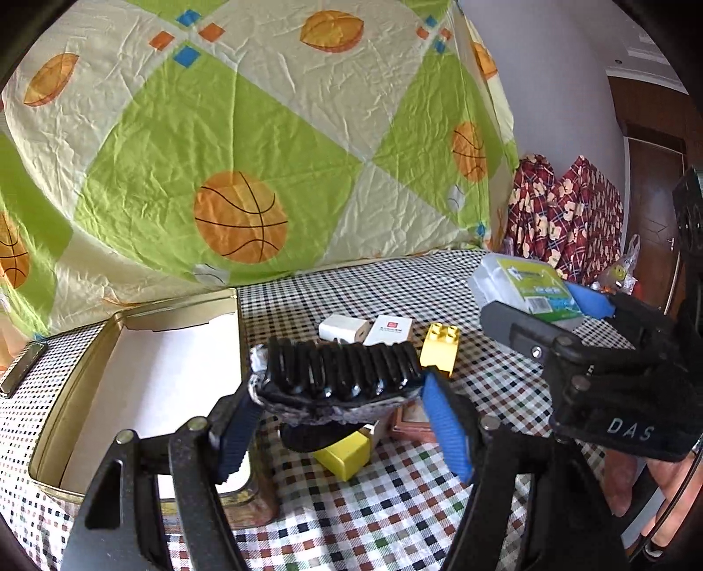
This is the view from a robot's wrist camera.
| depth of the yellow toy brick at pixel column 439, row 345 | 0.231 m |
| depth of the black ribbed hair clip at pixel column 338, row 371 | 0.098 m |
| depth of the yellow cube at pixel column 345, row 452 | 0.145 m |
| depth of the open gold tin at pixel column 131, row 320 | 0.298 m |
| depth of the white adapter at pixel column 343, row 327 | 0.296 m |
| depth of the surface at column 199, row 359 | 0.270 m |
